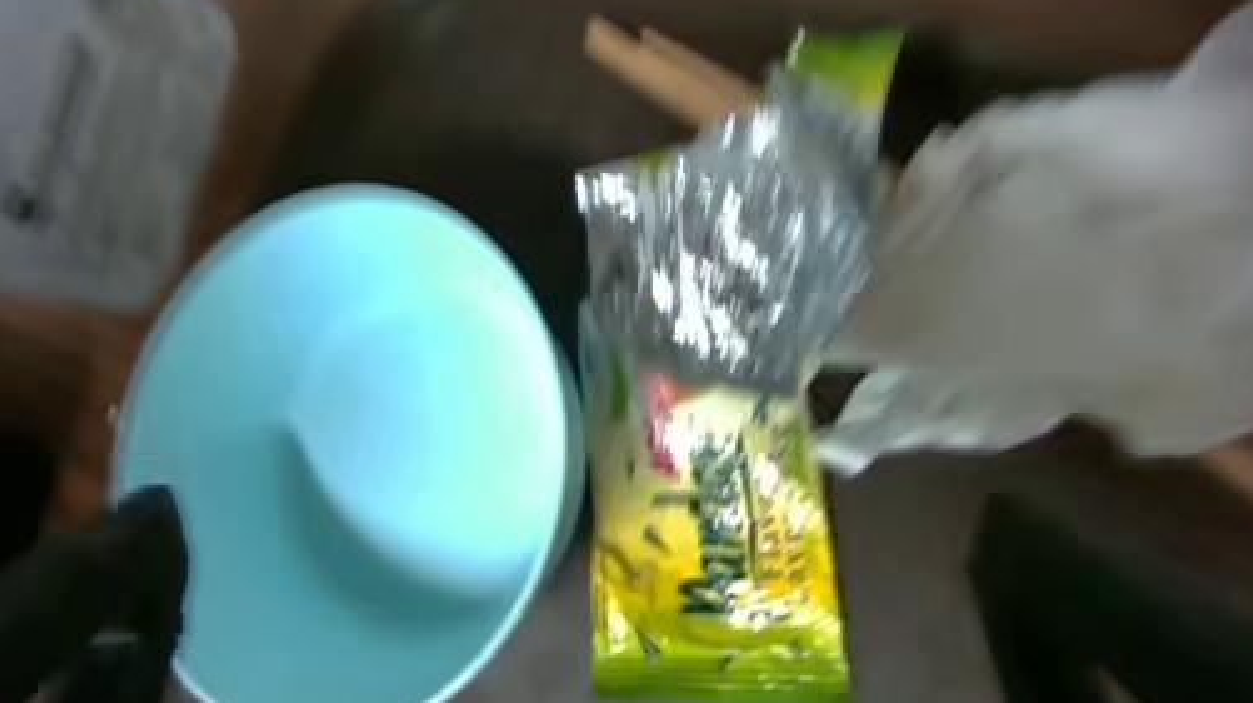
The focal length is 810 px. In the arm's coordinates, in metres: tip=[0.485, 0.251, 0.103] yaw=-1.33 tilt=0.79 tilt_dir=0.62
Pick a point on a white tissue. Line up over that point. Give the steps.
White tissue: at (1124, 288)
Spot straight below the gripper: (743, 534)
Error right in the picture ≈ 0.077 m
Error up in the picture ≈ 0.045 m
Picture right, in the arm's axes = (cos(yaw), sin(yaw)) = (cos(-1.33), sin(-1.33)) = (0.238, -0.971)
Picture up, in the arm's axes = (-sin(yaw), cos(yaw)) = (0.971, 0.238)
Move = error right × picture right + error up × picture up = 0.077 × (0.238, -0.971) + 0.045 × (0.971, 0.238) = (0.062, -0.064) m
Target = tip + move = (0.485, 0.251) + (0.062, -0.064) = (0.547, 0.187) m
Distance to move = √(0.062² + (-0.064)²) = 0.089 m
Already lined up (within 0.02 m)? 0.089 ≥ 0.02, so no
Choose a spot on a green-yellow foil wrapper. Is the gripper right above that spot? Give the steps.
Green-yellow foil wrapper: at (711, 489)
Spot straight below the gripper: (743, 534)
Error right in the picture ≈ -0.007 m
Error up in the picture ≈ 0.010 m
Picture right, in the arm's axes = (cos(yaw), sin(yaw)) = (cos(-1.33), sin(-1.33)) = (0.238, -0.971)
Picture up, in the arm's axes = (-sin(yaw), cos(yaw)) = (0.971, 0.238)
Move = error right × picture right + error up × picture up = -0.007 × (0.238, -0.971) + 0.010 × (0.971, 0.238) = (0.008, 0.009) m
Target = tip + move = (0.485, 0.251) + (0.008, 0.009) = (0.493, 0.260) m
Distance to move = √(0.008² + 0.009²) = 0.012 m
Lined up (within 0.02 m)? 0.012 < 0.02, so yes
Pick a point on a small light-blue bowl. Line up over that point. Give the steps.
Small light-blue bowl: at (351, 441)
Spot straight below the gripper: (743, 534)
Error right in the picture ≈ -0.110 m
Error up in the picture ≈ 0.023 m
Picture right, in the arm's axes = (cos(yaw), sin(yaw)) = (cos(-1.33), sin(-1.33)) = (0.238, -0.971)
Picture up, in the arm's axes = (-sin(yaw), cos(yaw)) = (0.971, 0.238)
Move = error right × picture right + error up × picture up = -0.110 × (0.238, -0.971) + 0.023 × (0.971, 0.238) = (-0.004, 0.112) m
Target = tip + move = (0.485, 0.251) + (-0.004, 0.112) = (0.481, 0.363) m
Distance to move = √((-0.004)² + 0.112²) = 0.112 m
Already lined up (within 0.02 m)? 0.112 ≥ 0.02, so no
